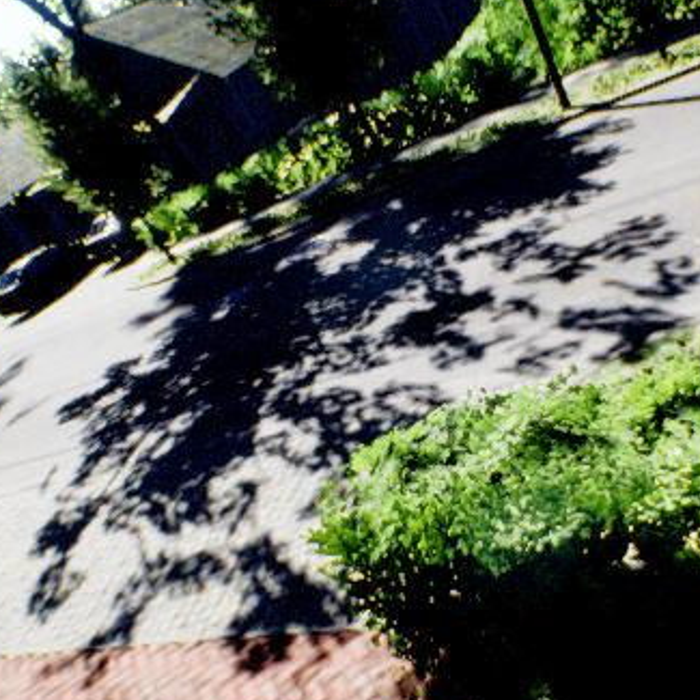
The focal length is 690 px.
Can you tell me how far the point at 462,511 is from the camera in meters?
4.09

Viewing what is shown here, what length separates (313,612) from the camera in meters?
6.65

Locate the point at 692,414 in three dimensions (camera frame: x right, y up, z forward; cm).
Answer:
(198, -37, 372)

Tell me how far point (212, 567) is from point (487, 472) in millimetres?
4844

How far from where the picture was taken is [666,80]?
1364cm

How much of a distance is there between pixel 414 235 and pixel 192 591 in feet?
27.3

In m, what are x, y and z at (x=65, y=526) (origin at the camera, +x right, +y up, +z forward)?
(-4.21, -2.71, 11.07)

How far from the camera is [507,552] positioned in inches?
156

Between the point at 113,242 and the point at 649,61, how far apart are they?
19766 mm

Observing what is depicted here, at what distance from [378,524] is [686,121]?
34.1 ft

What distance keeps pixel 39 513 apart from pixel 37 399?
22.0ft

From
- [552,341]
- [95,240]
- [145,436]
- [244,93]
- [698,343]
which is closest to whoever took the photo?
[698,343]

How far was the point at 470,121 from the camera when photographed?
18.7m

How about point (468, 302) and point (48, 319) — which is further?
point (48, 319)

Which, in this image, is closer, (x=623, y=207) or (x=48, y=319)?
(x=623, y=207)

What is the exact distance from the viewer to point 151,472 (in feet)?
36.4

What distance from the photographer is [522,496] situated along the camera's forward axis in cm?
410

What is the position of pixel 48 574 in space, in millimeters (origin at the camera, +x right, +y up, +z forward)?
(-4086, -3133, 10119)

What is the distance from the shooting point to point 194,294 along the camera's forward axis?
18845mm

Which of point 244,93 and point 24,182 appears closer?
point 244,93

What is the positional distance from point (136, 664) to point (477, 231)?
8.59m

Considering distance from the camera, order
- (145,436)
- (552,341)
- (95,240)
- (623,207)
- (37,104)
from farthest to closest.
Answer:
1. (95,240)
2. (37,104)
3. (145,436)
4. (623,207)
5. (552,341)

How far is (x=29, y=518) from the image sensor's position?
12.2 meters
